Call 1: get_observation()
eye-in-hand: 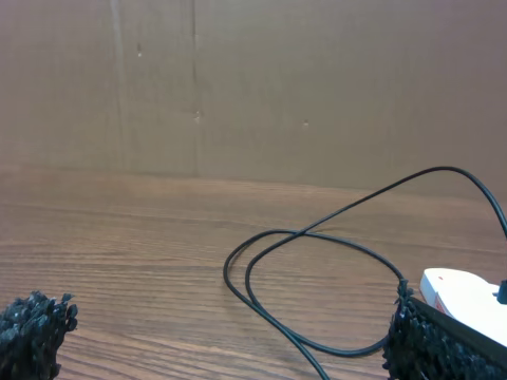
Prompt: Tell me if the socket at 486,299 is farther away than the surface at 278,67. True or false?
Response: False.

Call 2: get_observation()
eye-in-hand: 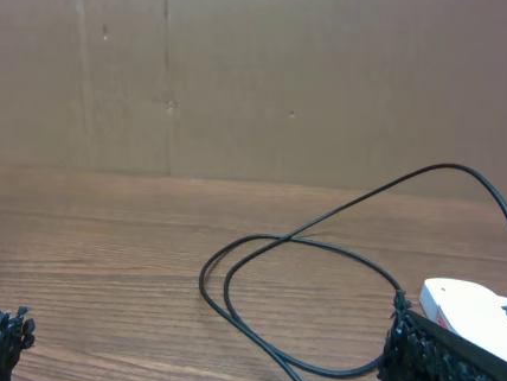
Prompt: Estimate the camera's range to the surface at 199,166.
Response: Approximately 63.0cm.

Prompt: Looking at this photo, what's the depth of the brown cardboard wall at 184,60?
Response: Approximately 56.5cm.

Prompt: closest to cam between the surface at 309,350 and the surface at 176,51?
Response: The surface at 309,350.

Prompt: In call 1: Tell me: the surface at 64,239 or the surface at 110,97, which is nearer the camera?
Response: The surface at 64,239.

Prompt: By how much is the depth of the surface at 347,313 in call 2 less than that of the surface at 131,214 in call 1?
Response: 13.9cm.

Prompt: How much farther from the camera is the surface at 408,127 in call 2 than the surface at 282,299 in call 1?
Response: 22.4cm.

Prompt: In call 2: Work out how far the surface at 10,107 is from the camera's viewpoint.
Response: Approximately 60.8cm.

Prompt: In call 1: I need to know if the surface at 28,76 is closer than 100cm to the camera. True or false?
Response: True.

